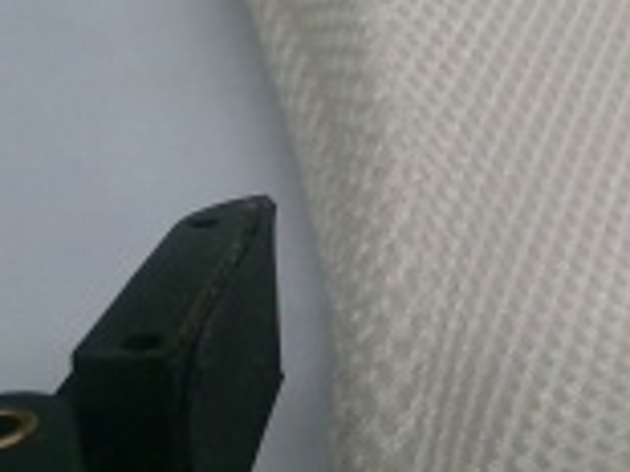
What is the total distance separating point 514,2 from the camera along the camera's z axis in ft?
0.613

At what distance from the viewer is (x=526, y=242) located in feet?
0.534

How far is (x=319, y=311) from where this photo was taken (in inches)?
6.17

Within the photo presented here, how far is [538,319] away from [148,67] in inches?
3.83

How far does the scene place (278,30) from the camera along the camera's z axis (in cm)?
18.0

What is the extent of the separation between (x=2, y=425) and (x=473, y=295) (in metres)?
0.099

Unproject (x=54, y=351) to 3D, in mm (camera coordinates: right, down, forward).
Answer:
(-41, 19, 150)

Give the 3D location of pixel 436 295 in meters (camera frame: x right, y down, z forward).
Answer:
(0.022, 0.010, 0.153)

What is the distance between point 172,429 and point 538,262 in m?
0.103

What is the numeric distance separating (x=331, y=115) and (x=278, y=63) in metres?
0.019

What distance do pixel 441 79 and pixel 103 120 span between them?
0.068 m

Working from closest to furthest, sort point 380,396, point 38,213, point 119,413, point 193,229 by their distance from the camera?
1. point 119,413
2. point 193,229
3. point 380,396
4. point 38,213

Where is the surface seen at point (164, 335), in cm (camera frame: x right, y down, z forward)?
(-1.2, 0.8, 7.4)

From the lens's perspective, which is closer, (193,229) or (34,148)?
(193,229)

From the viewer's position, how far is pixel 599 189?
0.564ft

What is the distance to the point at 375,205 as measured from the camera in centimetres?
15.4

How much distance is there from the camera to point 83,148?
0.176 m

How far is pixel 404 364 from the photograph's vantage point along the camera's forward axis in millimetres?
138

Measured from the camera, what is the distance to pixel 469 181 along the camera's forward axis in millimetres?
169

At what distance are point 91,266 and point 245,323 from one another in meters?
0.077

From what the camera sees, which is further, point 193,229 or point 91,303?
point 91,303

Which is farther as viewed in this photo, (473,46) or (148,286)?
(473,46)

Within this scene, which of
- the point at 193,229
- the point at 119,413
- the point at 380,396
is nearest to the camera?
the point at 119,413
